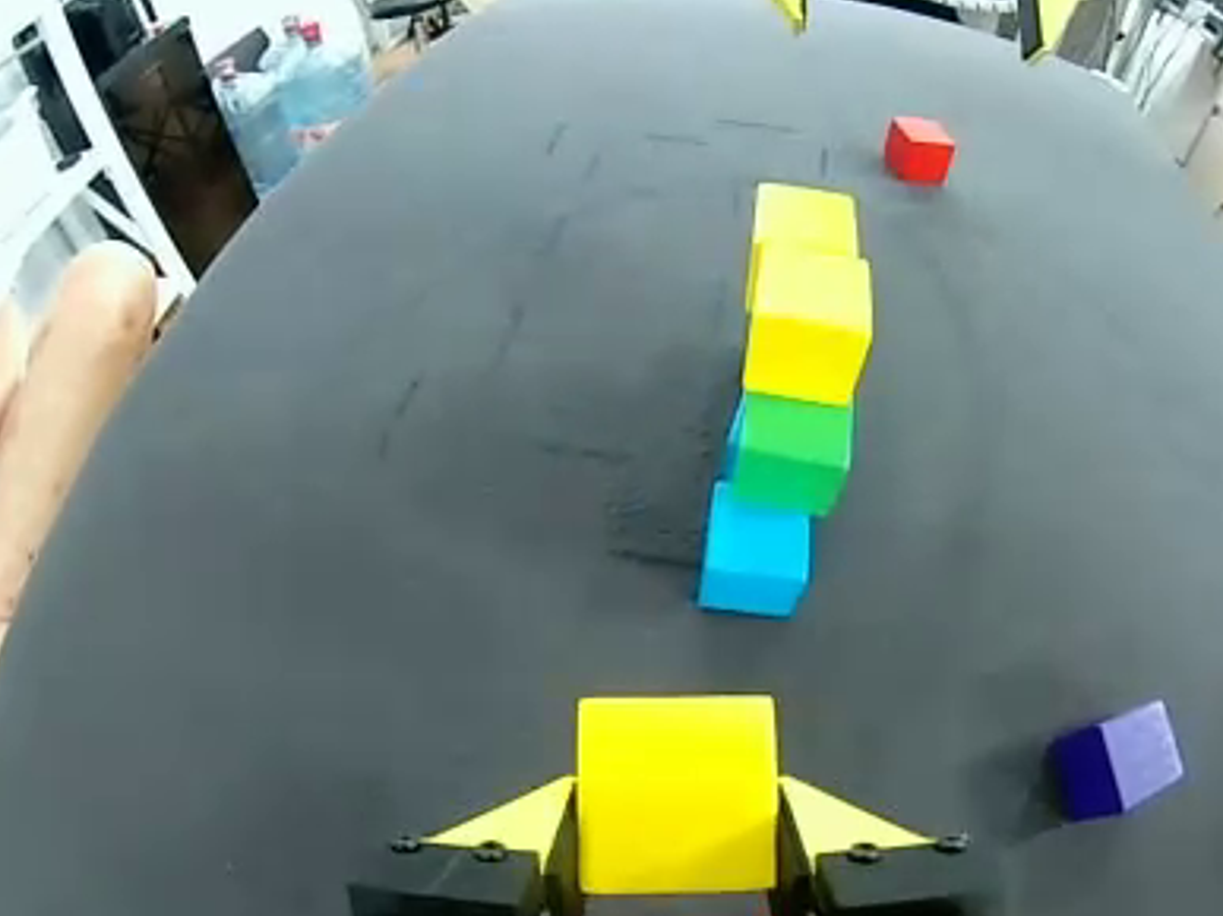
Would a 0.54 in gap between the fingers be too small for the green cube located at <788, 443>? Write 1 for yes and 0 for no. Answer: 1
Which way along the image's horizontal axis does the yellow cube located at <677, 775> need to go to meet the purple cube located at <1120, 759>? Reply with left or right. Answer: right
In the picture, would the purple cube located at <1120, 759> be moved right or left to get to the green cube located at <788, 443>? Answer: left
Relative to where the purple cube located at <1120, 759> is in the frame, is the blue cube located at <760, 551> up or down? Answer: up
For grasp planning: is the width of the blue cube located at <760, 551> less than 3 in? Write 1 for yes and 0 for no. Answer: 1
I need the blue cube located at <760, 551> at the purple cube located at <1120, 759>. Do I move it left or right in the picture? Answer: right
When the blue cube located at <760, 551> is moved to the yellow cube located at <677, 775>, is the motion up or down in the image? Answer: down
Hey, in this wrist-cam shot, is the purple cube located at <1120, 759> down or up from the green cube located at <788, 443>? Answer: down
